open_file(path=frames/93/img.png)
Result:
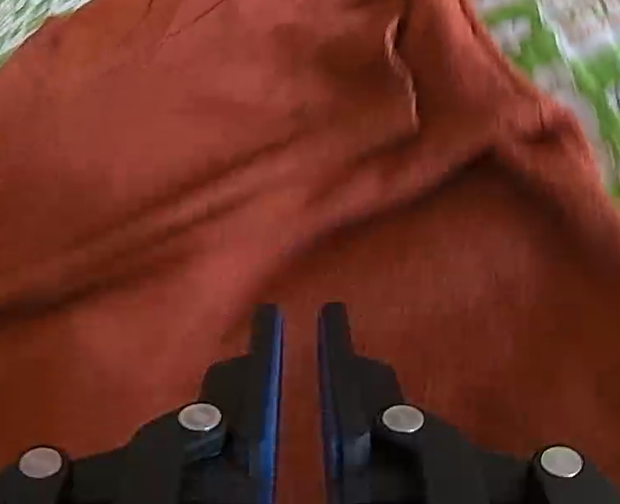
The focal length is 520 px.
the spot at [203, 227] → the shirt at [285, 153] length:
1.7 inches
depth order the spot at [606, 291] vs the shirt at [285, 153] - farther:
the shirt at [285, 153]
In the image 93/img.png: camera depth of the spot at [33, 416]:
8.4 inches
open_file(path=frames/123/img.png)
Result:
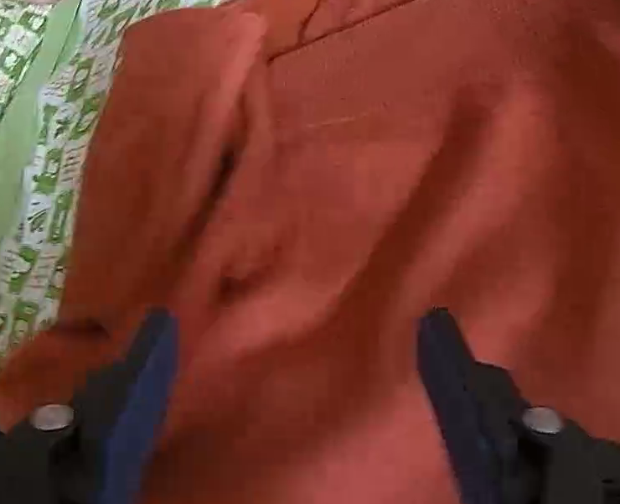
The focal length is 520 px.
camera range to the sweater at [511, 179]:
6.8 inches
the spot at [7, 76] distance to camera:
23.1 inches
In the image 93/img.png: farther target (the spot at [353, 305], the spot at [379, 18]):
the spot at [379, 18]
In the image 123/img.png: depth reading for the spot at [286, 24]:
10.7 inches
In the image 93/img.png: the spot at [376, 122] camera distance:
7.2 inches
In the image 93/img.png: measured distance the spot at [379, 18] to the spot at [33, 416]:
9.6 inches
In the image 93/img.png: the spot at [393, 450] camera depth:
3.0 inches
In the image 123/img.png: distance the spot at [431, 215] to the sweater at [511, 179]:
1.3 inches
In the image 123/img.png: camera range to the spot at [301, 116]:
9.4 inches
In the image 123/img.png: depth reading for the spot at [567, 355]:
5.3 inches
